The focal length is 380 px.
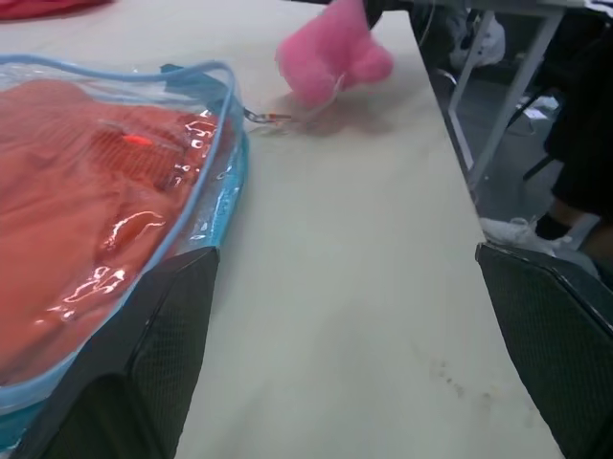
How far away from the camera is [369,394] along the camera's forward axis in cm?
13.1

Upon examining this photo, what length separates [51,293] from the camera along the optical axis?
131mm

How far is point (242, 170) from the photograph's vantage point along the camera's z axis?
20.7cm

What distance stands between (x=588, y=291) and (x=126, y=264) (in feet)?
0.459

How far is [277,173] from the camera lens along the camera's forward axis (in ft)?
0.739

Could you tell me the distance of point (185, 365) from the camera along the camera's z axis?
0.073m

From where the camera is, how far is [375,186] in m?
0.230

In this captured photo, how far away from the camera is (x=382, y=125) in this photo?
0.291 m

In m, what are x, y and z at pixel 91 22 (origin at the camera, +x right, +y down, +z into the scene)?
(-0.236, -0.231, 0.412)

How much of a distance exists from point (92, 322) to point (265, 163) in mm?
136

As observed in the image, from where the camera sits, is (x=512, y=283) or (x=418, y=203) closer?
(x=512, y=283)

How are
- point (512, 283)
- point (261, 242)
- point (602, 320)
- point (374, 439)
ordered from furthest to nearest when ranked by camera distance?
point (261, 242) > point (374, 439) > point (512, 283) > point (602, 320)

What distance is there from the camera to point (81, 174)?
17.5 cm

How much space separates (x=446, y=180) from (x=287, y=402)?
17.9 centimetres

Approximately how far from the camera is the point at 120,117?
0.211 metres

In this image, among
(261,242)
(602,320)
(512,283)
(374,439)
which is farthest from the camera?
(261,242)

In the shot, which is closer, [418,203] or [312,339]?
[312,339]

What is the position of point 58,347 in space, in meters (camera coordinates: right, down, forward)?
(-0.081, 0.038, 0.122)

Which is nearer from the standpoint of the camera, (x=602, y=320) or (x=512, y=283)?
(x=602, y=320)

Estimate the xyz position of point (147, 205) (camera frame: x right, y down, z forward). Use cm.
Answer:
(-6.8, -1.1, 16.2)

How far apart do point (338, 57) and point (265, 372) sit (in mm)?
224

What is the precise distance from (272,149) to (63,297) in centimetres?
15.2

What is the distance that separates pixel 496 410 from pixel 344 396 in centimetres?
5.4
